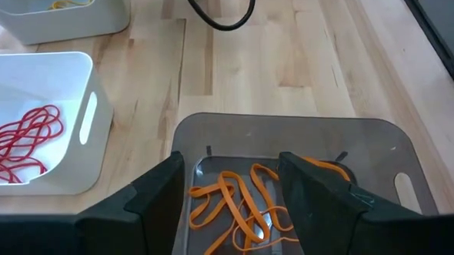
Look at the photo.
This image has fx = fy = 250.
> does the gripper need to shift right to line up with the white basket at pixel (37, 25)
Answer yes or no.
No.
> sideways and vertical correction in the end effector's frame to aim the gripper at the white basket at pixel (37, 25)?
261 mm to the left / 61 mm up.
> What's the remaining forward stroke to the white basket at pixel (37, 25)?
About 284 mm.
